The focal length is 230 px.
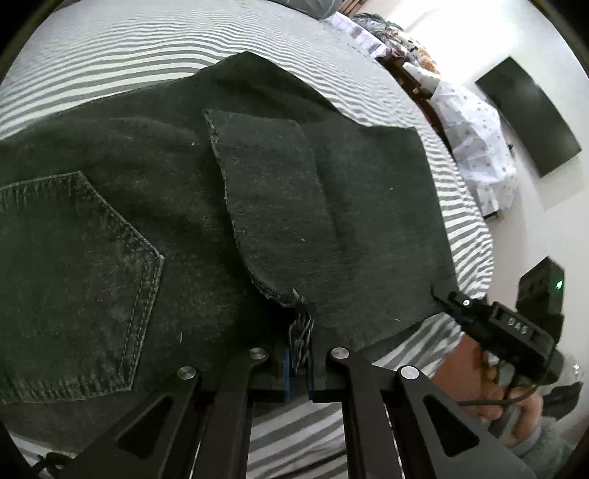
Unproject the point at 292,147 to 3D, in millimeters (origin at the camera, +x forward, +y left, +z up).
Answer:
(138, 2, 67)

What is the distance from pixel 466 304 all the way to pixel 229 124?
0.891 feet

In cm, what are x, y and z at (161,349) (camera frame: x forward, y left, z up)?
(7.5, 5.5, -4.0)

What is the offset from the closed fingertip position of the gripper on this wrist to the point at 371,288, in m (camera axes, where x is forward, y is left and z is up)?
(0.016, -0.051, 0.009)

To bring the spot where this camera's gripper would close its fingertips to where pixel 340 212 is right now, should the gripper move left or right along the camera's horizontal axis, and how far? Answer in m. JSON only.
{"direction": "right", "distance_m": 0.030}

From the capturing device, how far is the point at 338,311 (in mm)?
126

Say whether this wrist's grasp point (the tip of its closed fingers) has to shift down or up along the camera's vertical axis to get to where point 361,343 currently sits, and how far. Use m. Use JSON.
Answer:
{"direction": "down", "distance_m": 0.025}

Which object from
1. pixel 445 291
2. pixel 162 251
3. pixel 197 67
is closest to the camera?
pixel 162 251

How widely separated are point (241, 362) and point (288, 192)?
0.09 m

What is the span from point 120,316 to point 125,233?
1.34 inches

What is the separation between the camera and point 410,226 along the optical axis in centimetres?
19.2

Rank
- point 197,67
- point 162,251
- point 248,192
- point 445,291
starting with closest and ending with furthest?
point 162,251 < point 248,192 < point 197,67 < point 445,291

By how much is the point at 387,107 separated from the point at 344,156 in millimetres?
286

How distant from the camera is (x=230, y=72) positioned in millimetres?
129

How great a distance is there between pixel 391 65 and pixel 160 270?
213.9cm

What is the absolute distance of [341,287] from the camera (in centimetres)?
13.2

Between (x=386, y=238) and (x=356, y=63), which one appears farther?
(x=356, y=63)

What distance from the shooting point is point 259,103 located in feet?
0.46

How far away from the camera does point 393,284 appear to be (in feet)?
0.53

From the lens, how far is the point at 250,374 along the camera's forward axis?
0.07 m

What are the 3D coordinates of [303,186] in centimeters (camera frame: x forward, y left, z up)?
(13.4, -0.4, 3.9)

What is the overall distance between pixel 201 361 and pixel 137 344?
0.03m

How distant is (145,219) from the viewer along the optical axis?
0.08 meters

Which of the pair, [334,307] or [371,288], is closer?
[334,307]

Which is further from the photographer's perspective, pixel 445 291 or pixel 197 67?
pixel 445 291

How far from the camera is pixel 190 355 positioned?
0.259 feet

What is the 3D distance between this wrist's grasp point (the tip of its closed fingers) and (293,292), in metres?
0.03
